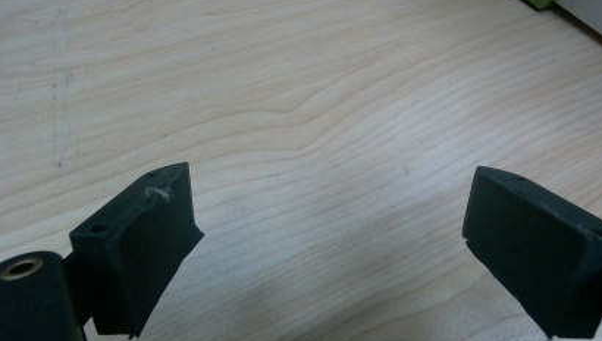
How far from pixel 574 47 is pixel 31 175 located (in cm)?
29.7

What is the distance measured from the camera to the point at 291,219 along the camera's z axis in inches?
5.33

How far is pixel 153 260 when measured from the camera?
0.07 metres

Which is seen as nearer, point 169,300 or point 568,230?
point 568,230

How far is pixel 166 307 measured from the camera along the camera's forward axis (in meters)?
0.12

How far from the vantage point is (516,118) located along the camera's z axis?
0.514 feet

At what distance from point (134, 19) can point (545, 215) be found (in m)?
0.26

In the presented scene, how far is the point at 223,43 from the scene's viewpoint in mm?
201

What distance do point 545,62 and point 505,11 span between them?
4.9 cm

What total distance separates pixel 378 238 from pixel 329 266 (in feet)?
0.07

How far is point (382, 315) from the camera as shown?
0.11m

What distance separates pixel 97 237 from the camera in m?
0.06

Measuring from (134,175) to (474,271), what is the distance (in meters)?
0.15

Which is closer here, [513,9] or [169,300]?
[169,300]

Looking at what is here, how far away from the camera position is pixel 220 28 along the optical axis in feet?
0.69

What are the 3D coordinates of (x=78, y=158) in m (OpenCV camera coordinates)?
(-0.112, -0.006, 0.158)

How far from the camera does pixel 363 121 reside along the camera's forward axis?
16.2 cm

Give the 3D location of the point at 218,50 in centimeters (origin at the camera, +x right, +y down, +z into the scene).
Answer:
(-5.2, -7.5, 19.7)

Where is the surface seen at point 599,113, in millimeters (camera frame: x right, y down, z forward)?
(145, -28, 155)

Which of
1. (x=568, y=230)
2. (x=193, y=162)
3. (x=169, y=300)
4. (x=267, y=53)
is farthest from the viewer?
(x=267, y=53)

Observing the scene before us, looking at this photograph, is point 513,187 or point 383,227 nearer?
point 513,187

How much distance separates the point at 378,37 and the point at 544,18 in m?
0.10

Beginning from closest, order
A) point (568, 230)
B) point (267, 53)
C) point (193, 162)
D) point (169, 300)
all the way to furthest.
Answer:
point (568, 230) → point (169, 300) → point (193, 162) → point (267, 53)
